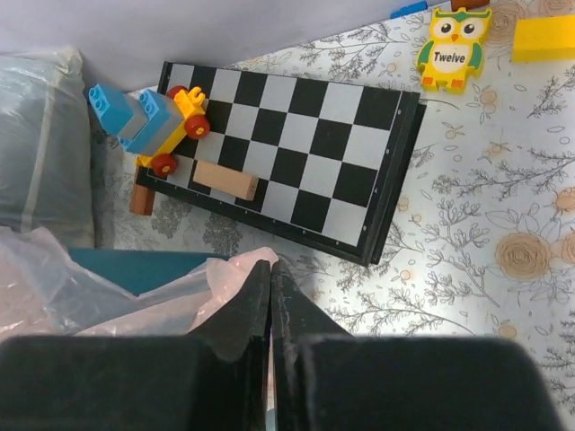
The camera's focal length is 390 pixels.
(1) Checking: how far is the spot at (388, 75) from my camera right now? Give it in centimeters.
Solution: 38.6 centimeters
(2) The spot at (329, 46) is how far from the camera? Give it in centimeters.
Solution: 41.8 centimeters
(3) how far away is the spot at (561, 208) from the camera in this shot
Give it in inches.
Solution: 12.4 inches
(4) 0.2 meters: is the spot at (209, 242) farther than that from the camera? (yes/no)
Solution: yes
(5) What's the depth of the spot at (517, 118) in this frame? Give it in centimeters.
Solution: 33.3 centimeters
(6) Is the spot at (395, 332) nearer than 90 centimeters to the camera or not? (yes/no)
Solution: yes
